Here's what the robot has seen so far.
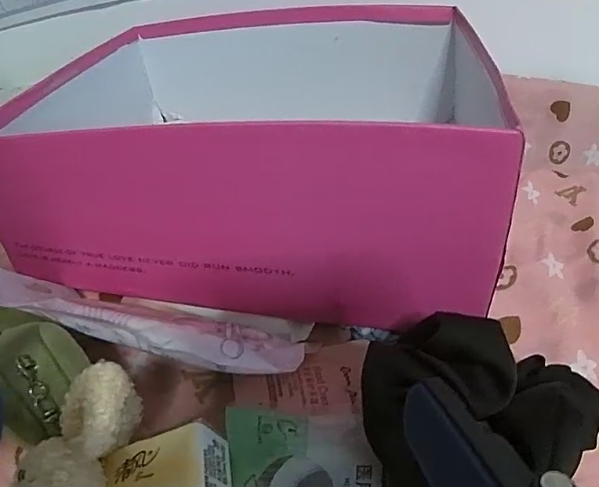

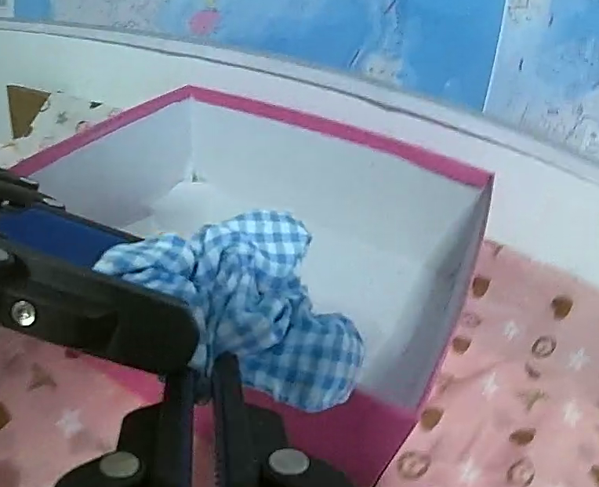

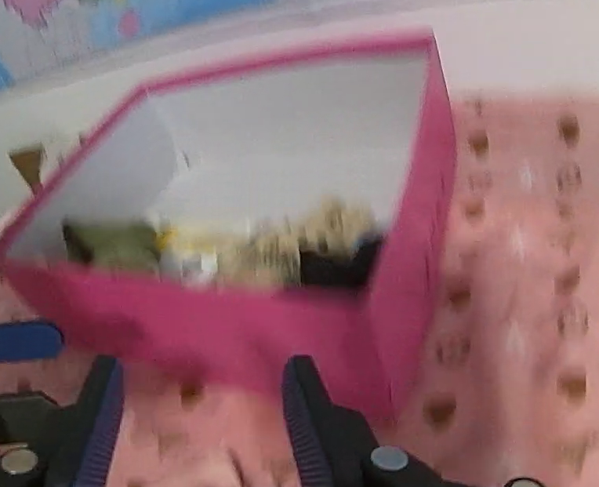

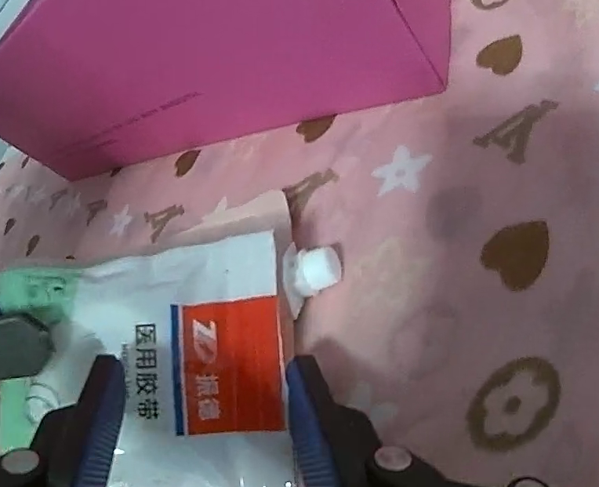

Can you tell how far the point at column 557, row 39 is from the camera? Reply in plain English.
Close to 12.6 cm.
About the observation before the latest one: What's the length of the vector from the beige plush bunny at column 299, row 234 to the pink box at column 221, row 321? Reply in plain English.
10.6 cm or so.
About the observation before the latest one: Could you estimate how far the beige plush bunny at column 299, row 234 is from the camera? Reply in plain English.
Maybe 30.6 cm.
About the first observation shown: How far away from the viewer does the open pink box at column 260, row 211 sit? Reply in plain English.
Estimated at 19.1 cm.
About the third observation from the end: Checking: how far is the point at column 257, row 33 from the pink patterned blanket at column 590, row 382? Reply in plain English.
Roughly 39.9 cm in a straight line.
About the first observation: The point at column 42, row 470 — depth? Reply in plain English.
13.1 cm or so.
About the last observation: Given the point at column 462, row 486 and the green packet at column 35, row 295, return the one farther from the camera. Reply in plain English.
The green packet at column 35, row 295 is further away.
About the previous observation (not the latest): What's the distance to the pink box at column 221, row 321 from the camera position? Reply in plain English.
Roughly 21.4 cm.
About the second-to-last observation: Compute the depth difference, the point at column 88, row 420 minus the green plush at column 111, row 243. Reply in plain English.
About -24.2 cm.
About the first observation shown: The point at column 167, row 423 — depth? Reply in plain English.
Approximately 19.7 cm.
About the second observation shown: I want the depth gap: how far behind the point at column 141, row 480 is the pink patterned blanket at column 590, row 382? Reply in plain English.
by 24.7 cm
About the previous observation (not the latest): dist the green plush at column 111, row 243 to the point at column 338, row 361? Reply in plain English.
My estimate is 19.9 cm.
